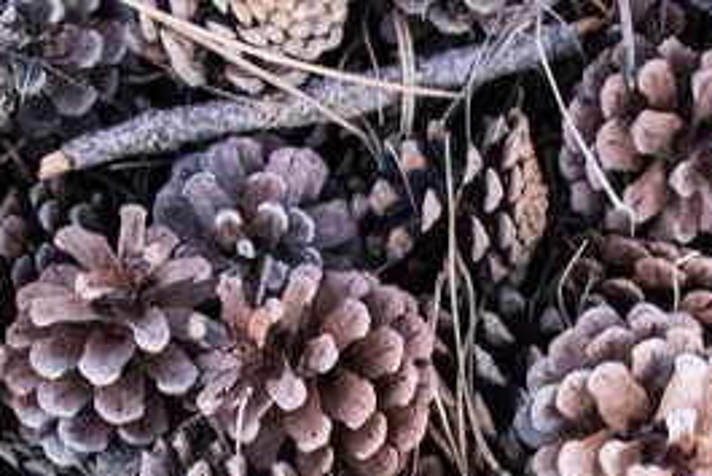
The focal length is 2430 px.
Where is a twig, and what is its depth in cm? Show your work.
Position in the image: (304, 100)
Endpoints: (41, 165), (579, 41)
Size in the image = sqrt((579 - 41)^2 + (165 - 41)^2) = 552 px
Real size: about 12.5 cm
Distance = focal length * real size / size in the image = 2430 * 12.5 / 552 = 55.0 cm
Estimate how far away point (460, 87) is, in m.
0.56
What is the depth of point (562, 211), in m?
0.56
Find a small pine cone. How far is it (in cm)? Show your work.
Position in the image: (106, 340)
Endpoints: (55, 461), (154, 227)
Size in the image = sqrt((154 - 55)^2 + (461 - 227)^2) = 254 px
Real size: about 5.4 cm
Distance = focal length * real size / size in the image = 2430 * 5.4 / 254 = 51.7 cm
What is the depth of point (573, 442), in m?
0.51
